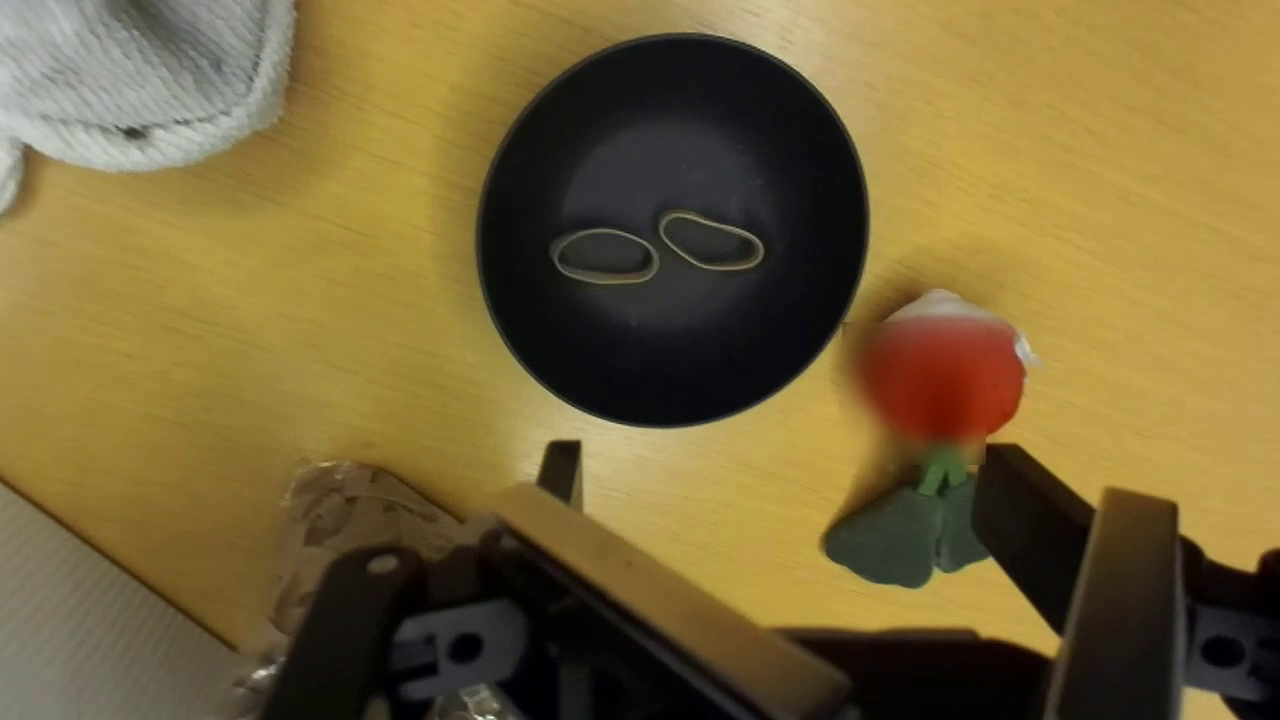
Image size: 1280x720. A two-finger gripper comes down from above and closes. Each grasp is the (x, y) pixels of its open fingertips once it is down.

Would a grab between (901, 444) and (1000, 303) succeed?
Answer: Yes

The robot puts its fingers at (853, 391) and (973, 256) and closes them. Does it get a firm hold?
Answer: No

